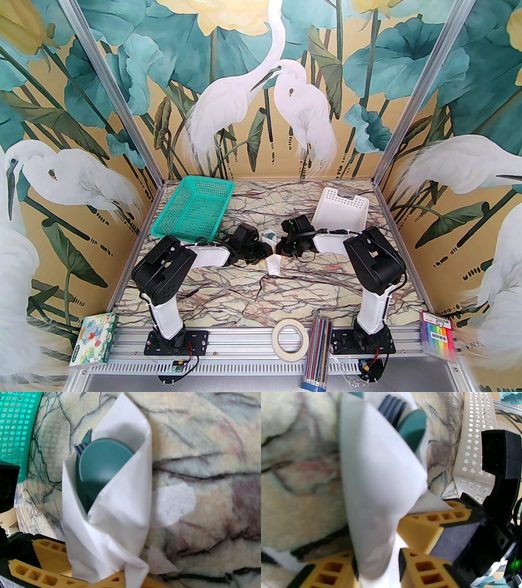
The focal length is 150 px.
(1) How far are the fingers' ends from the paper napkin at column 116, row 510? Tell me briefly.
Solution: About 43 mm.
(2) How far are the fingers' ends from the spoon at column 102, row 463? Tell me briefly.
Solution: About 67 mm.
